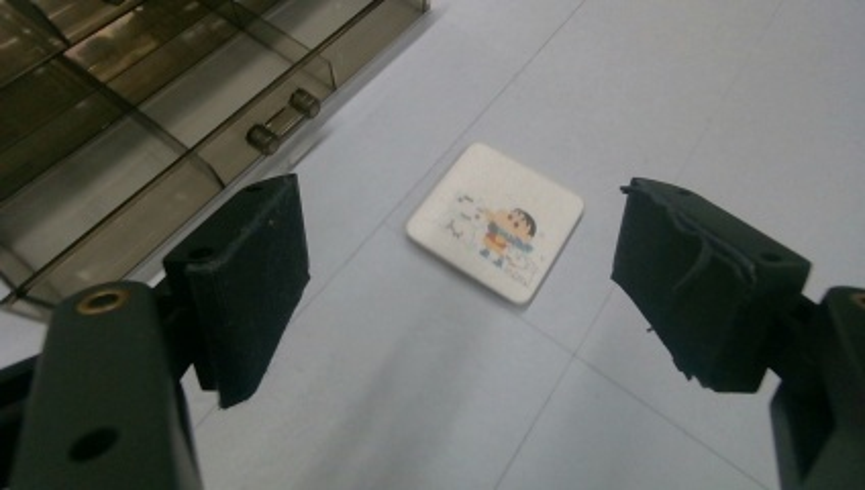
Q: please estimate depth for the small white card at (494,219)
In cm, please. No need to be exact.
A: The depth is 18 cm.
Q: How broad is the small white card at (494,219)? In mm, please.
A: Best guess: 57 mm.
